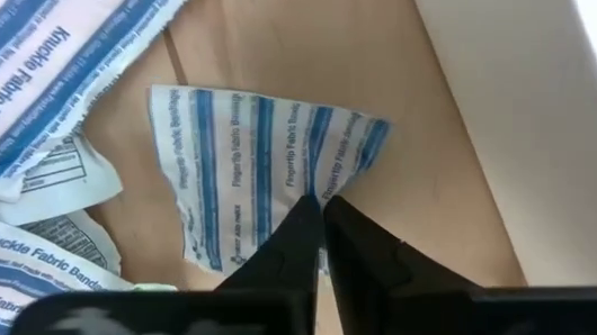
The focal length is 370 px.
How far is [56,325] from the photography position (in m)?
0.03

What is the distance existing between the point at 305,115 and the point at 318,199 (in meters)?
0.03

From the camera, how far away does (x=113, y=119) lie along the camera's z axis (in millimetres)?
104

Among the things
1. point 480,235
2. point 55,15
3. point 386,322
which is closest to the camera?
point 386,322

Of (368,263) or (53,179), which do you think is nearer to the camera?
(368,263)

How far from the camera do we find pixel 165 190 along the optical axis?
0.356 ft

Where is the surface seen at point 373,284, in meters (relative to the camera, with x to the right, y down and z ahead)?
(0.013, 0.021, 0.065)

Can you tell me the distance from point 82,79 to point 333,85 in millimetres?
67

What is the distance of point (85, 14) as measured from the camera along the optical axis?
9.0cm

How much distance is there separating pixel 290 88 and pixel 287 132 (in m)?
0.01

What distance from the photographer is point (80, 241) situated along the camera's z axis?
102 millimetres

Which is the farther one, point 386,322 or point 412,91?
point 412,91

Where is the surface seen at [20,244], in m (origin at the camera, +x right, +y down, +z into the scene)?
(-0.072, 0.020, 0.094)

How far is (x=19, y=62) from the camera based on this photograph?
0.283ft

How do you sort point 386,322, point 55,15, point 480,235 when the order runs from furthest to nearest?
point 480,235
point 55,15
point 386,322

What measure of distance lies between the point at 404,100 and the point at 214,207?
6.4cm

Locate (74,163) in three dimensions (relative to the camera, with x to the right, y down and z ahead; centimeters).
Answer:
(-5.8, -0.1, 9.4)

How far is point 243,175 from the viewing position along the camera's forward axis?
10.8 cm

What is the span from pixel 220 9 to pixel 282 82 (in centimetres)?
2.6

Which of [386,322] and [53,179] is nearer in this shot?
[386,322]

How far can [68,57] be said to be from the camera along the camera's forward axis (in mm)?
90

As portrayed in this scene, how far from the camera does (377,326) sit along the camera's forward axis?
0.211 ft
